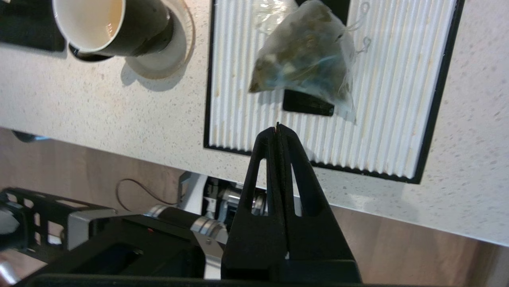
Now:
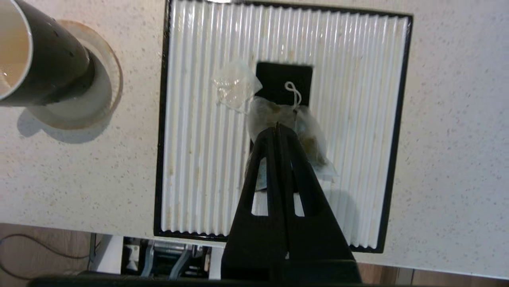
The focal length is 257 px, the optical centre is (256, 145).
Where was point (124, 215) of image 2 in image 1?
[195, 154]
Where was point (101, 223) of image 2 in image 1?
[178, 159]
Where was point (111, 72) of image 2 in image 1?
[186, 27]
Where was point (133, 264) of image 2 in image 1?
[210, 214]
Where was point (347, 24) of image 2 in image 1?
out of view
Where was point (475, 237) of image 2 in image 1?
out of view
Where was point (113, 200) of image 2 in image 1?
[187, 140]
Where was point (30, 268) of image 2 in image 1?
[138, 206]
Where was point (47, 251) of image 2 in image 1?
[148, 195]
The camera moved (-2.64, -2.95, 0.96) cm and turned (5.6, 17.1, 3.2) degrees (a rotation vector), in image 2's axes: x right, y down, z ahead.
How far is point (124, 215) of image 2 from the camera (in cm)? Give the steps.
In image 1: (195, 154)
Lens distortion: small
With the camera's turn undone = (195, 154) rotated by (-5.6, -17.1, -3.2) degrees = (105, 189)
Disparity in y = 189 - 215 = -26 px
Pixels from centre = 189 - 145 = 44 px
Depth = (focal length * move down - pixels from centre * move ahead) / disparity = (257 * (-2.95) - 44 * 0.96) / (-26) = (-758.15 - 42.24) / (-26) = -800.39 / (-26) = 30.8 cm
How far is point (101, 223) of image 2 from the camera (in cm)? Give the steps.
In image 1: (178, 159)
Lens distortion: small
With the camera's turn undone = (178, 159) rotated by (-5.6, -17.1, -3.2) degrees = (83, 196)
Disparity in y = 196 - 223 = -27 px
Pixels from centre = 196 - 145 = 51 px
Depth = (focal length * move down - pixels from centre * move ahead) / disparity = (257 * (-2.95) - 51 * 0.96) / (-27) = (-758.15 - 48.96) / (-27) = -807.11 / (-27) = 29.9 cm
